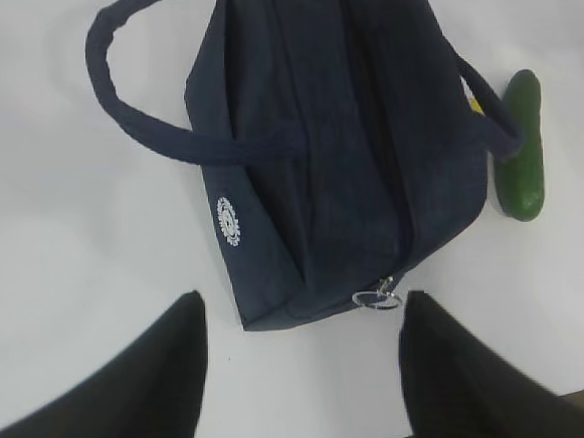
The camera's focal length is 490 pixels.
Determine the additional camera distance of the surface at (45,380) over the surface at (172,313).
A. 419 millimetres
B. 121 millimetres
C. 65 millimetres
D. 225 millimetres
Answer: D
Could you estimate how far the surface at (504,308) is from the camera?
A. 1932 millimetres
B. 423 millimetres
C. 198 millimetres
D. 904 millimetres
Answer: B
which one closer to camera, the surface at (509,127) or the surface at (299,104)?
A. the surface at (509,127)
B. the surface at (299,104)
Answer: B
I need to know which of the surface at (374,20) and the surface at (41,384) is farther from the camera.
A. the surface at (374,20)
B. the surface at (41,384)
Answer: B
